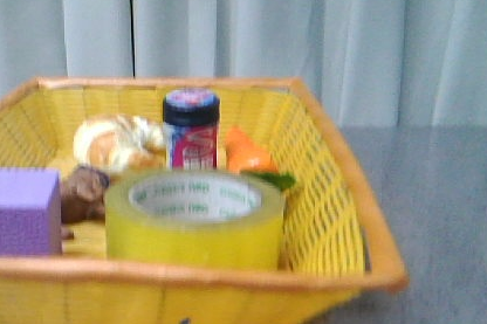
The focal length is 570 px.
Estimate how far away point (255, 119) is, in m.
0.598
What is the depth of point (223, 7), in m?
0.720
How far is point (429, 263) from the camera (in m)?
0.394
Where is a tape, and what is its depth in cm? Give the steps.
Pixel: (162, 223)
Edge pixels: (105, 211), (281, 223)
Size in pixels = √((281 − 105)² + (223 − 211)²) = 176 px
Physical size ≈ 10.2 cm
Distance from the camera = focal length × physical size ÷ size in pixels = 570 × 10.2 ÷ 176 = 33.0 cm
